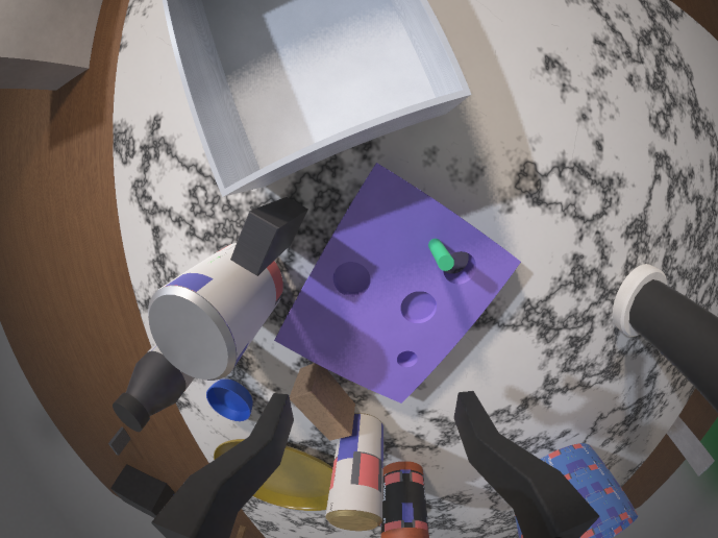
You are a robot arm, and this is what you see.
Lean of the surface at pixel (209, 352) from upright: 90 degrees
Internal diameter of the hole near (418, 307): 3.1 centimeters
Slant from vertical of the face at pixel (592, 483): 4 degrees
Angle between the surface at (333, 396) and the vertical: 0 degrees
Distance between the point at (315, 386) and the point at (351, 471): 9.4 centimeters
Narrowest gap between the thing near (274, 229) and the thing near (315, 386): 12.4 centimeters
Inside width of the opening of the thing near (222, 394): 5.8 centimeters
